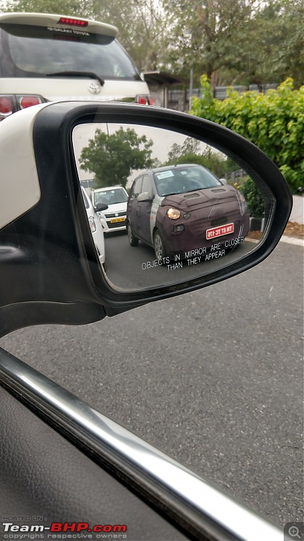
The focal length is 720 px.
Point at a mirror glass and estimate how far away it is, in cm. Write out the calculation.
Position in the image: (165, 204)
Opposite edges: (76, 161), (255, 247)
Apparent span = √((255 - 76)² + (247 - 161)²) = 199 px
Actual span ≈ 17.0 cm
Depth = focal length × actual span / apparent span = 720 × 17.0 / 199 = 61.5 cm
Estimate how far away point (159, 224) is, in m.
0.602
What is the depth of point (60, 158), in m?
0.543
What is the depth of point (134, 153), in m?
0.593
